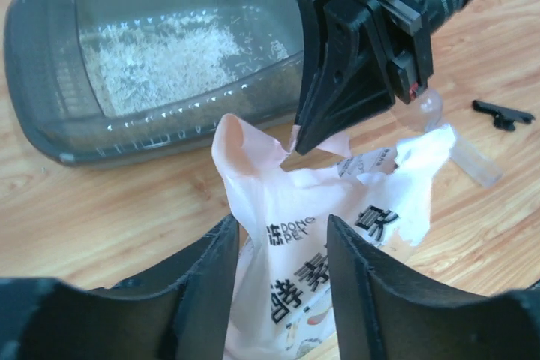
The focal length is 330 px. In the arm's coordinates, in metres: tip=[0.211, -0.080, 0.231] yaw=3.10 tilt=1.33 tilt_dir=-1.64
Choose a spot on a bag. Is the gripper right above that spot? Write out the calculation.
Bag: pixel (274, 303)
Going straight down, the gripper lands at: (260, 286)
Gap right in the image: about 0.001 m
Gap up in the image: about -0.032 m
Image right, in the arm's axes = (cos(yaw), sin(yaw)) = (cos(3.10), sin(3.10)) = (-0.999, 0.042)
Image up, in the arm's axes = (-sin(yaw), cos(yaw)) = (-0.042, -0.999)
Move = gap right * image right + gap up * image up = 0.001 * (-0.999, 0.042) + (-0.032) * (-0.042, -0.999) = (0.000, 0.032) m
New position = tip + move = (0.211, -0.080) + (0.000, 0.032) = (0.211, -0.048) m
Length of the move = sqrt(0.000^2 + 0.032^2) = 0.032 m
Lined up (within 0.02 m)? 0.032 >= 0.02, so no
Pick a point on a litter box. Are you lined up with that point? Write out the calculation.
Litter box: pixel (130, 70)
Going straight down, the gripper lands at: (260, 286)
Gap right in the image: about -0.184 m
Gap up in the image: about 0.267 m
Image right, in the arm's axes = (cos(yaw), sin(yaw)) = (cos(3.10), sin(3.10)) = (-0.999, 0.042)
Image up, in the arm's axes = (-sin(yaw), cos(yaw)) = (-0.042, -0.999)
Move = gap right * image right + gap up * image up = -0.184 * (-0.999, 0.042) + 0.267 * (-0.042, -0.999) = (0.173, -0.274) m
New position = tip + move = (0.211, -0.080) + (0.173, -0.274) = (0.384, -0.354) m
Length of the move = sqrt(0.173^2 + (-0.274)^2) = 0.324 m
Lined up (within 0.02 m)? 0.324 >= 0.02, so no
